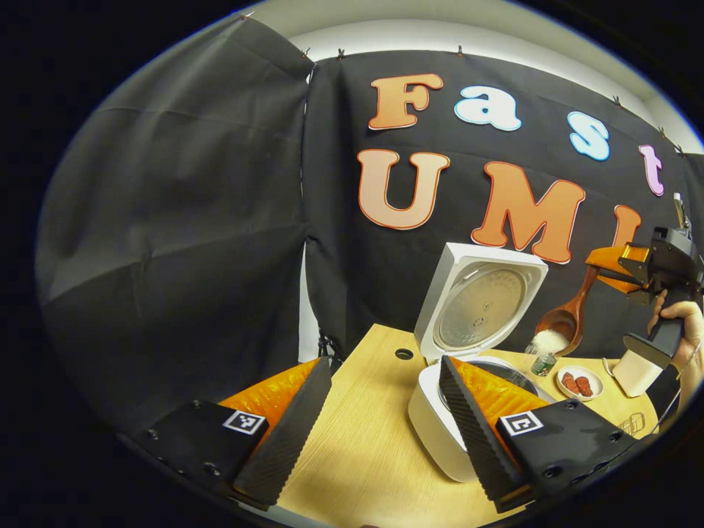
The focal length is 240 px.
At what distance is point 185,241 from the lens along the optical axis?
0.466m

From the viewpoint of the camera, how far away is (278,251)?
803 millimetres

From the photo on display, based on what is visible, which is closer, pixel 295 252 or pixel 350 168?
pixel 350 168

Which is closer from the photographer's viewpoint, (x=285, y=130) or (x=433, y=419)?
(x=433, y=419)

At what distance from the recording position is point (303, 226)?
3.008ft

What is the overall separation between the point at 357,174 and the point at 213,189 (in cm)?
51.5

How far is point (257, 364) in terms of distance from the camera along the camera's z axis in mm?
803

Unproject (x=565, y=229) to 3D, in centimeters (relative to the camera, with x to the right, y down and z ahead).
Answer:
(66.2, -12.8, 49.9)

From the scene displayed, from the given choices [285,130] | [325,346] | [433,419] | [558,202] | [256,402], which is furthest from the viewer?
[325,346]

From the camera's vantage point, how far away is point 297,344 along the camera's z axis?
1.087m

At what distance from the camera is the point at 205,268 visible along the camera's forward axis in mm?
534

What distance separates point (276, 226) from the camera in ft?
2.574

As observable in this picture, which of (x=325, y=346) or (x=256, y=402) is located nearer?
(x=256, y=402)

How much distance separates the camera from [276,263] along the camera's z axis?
81.0cm

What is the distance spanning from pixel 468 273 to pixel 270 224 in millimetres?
656

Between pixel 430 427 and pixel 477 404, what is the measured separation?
32.3 centimetres

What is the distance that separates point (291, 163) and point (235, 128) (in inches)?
12.10

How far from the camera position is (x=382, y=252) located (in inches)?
32.91

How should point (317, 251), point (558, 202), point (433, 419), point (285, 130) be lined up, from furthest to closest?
point (317, 251), point (285, 130), point (558, 202), point (433, 419)

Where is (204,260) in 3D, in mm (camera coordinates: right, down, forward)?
(-389, -11, 527)

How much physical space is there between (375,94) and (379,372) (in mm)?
1068

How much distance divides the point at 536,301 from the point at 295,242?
912mm

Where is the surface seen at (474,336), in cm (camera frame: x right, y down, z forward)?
(22.7, 15.7, 37.9)
